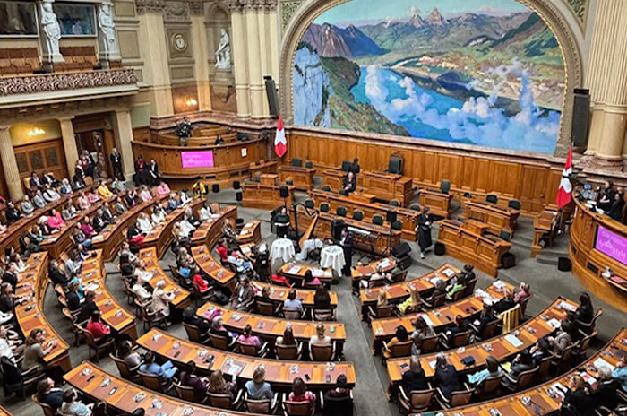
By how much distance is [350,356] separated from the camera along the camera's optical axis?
10008mm

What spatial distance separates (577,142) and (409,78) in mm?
6492

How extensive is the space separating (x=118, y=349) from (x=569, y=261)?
11203mm

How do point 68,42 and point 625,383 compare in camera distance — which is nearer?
point 625,383

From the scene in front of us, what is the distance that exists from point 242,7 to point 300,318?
16.3m

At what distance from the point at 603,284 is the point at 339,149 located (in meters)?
12.2

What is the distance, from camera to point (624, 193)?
12773mm

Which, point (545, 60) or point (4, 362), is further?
point (545, 60)

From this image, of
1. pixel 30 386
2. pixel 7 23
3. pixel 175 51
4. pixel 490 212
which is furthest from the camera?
pixel 175 51

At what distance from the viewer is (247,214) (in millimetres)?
18438

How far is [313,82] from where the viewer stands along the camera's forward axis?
70.2 ft

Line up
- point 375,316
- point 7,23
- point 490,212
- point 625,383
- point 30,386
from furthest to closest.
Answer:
point 7,23, point 490,212, point 375,316, point 30,386, point 625,383

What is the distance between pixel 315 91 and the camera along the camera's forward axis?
2144cm

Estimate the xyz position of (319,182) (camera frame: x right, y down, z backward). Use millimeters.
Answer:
(256, -1122, -20859)

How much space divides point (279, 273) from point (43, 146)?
1383 cm

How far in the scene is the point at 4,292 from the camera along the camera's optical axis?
10305 mm

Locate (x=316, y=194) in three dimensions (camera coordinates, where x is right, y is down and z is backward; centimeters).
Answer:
(12, -51, -1748)

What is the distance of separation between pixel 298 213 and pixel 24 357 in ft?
31.7

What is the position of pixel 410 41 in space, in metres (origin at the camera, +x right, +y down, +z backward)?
(3.68, -6.29, -17.98)

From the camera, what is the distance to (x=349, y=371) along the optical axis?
8.23 m

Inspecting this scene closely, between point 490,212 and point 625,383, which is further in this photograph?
point 490,212

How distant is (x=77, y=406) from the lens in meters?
7.27

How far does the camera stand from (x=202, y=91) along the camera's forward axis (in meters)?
25.3
